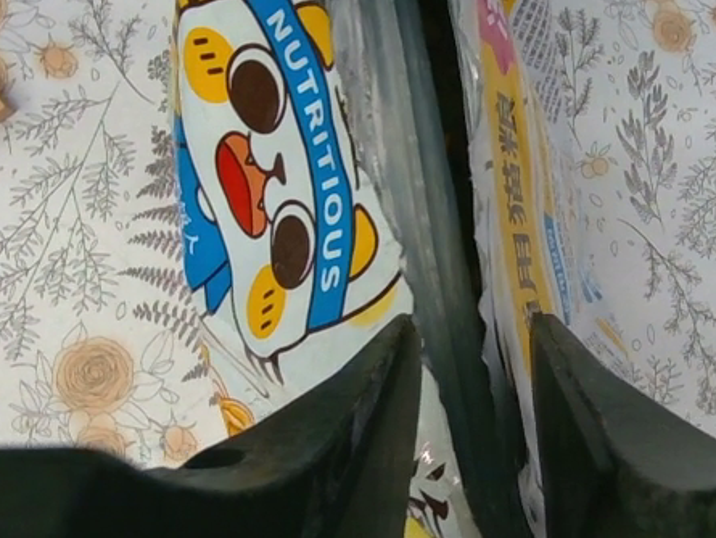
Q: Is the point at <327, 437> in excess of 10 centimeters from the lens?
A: No.
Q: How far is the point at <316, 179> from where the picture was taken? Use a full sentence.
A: The point at <316, 179> sits 20.2 centimeters from the camera.
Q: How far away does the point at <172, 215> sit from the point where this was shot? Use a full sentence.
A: In this image, the depth of the point at <172, 215> is roughly 40.6 centimeters.
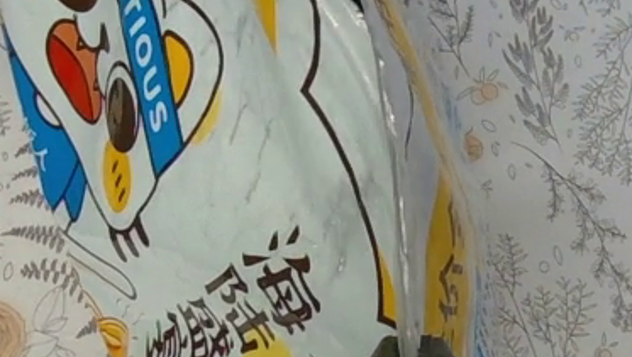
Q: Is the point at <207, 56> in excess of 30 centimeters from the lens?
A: No.
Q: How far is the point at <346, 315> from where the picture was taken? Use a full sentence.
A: The point at <346, 315> sits 16.8 centimeters from the camera.
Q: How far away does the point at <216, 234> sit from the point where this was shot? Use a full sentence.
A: In this image, the depth of the point at <216, 234> is roughly 20.2 centimeters.
